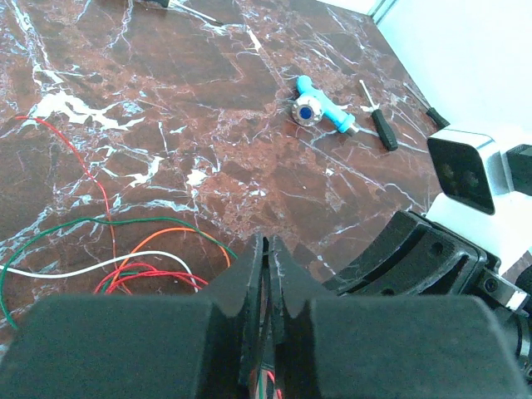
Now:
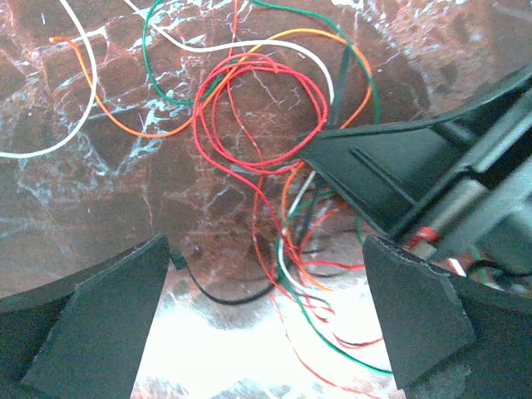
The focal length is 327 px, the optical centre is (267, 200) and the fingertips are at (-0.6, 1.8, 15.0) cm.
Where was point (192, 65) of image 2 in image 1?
[47, 294]
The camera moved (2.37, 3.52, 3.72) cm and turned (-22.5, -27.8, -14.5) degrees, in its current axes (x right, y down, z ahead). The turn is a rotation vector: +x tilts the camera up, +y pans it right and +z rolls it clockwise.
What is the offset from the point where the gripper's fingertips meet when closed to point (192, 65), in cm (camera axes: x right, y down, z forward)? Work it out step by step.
In image 1: (47, 294)
Lens distortion: small
Without the rotation = (47, 294) rotated by (22.5, 27.8, 14.5) degrees = (235, 128)
Shift in y = 128 - 65 = 63 px
Pixels from centre = 128 - 200 = -72 px
Depth = (focal length × move down - pixels from centre × move ahead) / shift = (327 × 3.52 - (-72) × 3.72) / 63 = (1151.04 - (-267.84)) / 63 = 1418.88 / 63 = 22.5 cm
Right of the camera = (x - centre x) × depth / focal length = (192 - 267) × 22.5 / 327 = -5.2 cm
Down from the camera = (y - centre y) × depth / focal length = (65 - 200) × 22.5 / 327 = -9.3 cm
Offset = (right, down, depth) - fingertips = (-5.2, -9.3, 22.5) - (-0.6, 1.8, 15.0) = (-4.6, -11.1, 7.5) cm
Between the fingers? no
